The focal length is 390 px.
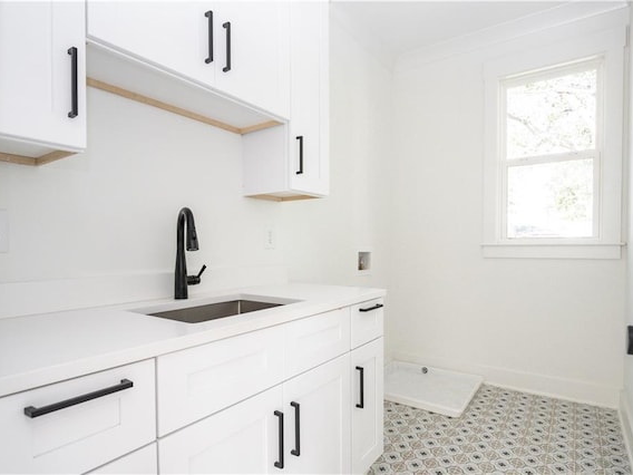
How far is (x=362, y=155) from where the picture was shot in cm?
293

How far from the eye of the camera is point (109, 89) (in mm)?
1375

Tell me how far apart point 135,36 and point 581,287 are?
295 centimetres

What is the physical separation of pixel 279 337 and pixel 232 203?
0.85m

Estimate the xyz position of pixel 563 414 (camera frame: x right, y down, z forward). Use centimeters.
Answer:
(158, 113, 244)

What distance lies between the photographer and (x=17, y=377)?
0.67 m

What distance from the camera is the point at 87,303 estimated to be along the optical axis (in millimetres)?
1322

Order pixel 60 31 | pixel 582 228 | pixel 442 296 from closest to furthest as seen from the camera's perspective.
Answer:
pixel 60 31
pixel 582 228
pixel 442 296

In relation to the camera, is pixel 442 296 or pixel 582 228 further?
pixel 442 296

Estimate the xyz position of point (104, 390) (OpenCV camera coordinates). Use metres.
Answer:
(-0.41, 0.30, 0.77)

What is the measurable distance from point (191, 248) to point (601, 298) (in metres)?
2.68

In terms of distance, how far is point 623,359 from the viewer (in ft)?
8.23

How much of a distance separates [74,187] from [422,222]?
2.59 meters

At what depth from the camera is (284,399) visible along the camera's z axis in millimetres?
1259

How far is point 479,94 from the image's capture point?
300cm

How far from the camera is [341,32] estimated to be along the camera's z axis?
268cm

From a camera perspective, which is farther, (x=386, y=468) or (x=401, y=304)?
(x=401, y=304)

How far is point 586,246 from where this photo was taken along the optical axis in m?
2.61

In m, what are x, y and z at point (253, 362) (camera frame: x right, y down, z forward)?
(-0.18, 0.37, 1.14)

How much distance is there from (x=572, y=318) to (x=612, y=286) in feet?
1.09

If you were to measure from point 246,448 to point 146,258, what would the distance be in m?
0.80

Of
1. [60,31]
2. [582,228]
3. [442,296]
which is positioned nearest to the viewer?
[60,31]
